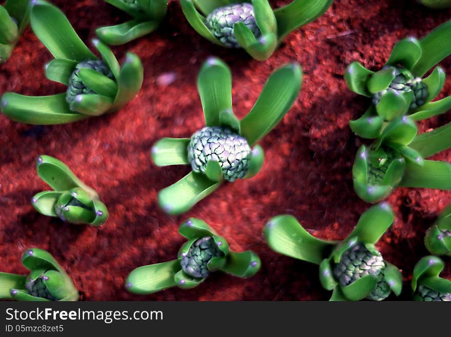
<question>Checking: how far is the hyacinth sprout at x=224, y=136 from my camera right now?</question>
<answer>I'd say 38.2 centimeters.</answer>
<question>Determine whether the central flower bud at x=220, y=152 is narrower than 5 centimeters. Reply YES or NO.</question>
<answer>YES.</answer>
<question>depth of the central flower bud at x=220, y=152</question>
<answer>Depth: 37.6 centimeters.</answer>
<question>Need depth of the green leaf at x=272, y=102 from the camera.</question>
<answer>36.2 centimeters or so.</answer>
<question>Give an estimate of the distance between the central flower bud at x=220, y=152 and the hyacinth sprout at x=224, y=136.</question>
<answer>I'd say 1.0 centimeters.</answer>
